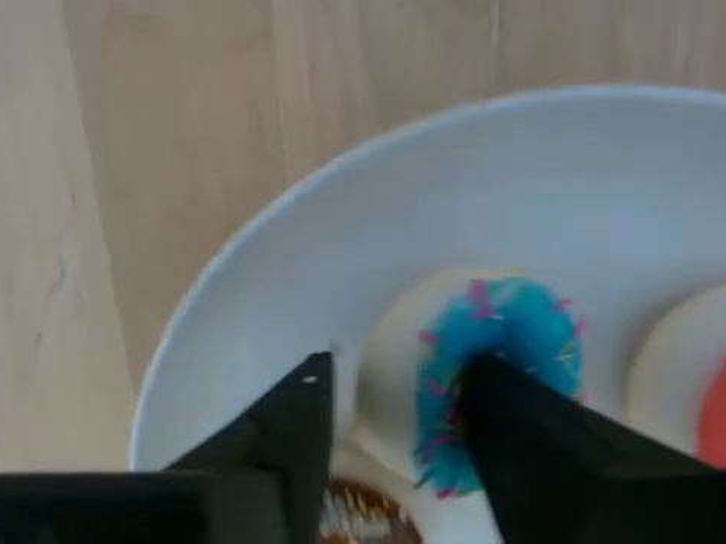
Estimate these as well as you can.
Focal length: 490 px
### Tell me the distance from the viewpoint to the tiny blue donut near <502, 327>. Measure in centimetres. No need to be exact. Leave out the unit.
10

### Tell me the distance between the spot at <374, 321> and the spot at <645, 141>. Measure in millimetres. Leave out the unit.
68

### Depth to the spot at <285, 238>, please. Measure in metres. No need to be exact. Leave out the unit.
0.11

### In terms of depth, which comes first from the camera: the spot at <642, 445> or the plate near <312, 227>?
spot at <642, 445>

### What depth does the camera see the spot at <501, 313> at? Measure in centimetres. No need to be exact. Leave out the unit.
10

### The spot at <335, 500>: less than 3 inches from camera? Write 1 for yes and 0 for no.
0

